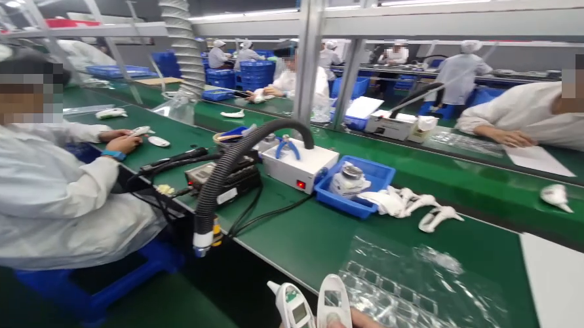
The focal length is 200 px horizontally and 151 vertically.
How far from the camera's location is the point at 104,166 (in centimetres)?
56.7

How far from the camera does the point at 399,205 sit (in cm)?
48.8

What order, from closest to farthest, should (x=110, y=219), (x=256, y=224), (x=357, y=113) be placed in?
(x=256, y=224) < (x=110, y=219) < (x=357, y=113)

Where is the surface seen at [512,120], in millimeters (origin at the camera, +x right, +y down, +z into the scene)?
(914, -246, 896)

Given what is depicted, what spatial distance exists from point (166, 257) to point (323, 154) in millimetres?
947

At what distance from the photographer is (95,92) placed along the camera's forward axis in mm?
1539

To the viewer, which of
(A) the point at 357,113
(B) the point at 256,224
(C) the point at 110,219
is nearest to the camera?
(B) the point at 256,224

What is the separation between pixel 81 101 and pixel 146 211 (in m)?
1.65

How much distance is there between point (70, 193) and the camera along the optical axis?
1.581ft

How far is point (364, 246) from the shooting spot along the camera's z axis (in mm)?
434

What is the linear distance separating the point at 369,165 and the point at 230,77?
4.72m

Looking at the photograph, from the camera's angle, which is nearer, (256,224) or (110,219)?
(256,224)

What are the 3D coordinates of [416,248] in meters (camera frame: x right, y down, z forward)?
(0.238, 0.216, 0.439)

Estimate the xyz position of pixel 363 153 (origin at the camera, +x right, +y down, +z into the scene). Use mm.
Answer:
(341, -68, 1007)

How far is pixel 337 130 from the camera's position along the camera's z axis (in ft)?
3.05

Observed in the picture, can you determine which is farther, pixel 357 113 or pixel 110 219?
pixel 357 113

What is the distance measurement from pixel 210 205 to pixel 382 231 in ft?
1.21

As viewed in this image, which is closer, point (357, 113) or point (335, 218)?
point (335, 218)

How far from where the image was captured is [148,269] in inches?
34.60

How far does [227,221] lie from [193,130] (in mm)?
639

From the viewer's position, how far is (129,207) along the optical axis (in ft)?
2.20

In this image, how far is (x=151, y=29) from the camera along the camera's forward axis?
0.63 meters

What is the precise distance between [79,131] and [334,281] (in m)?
1.01
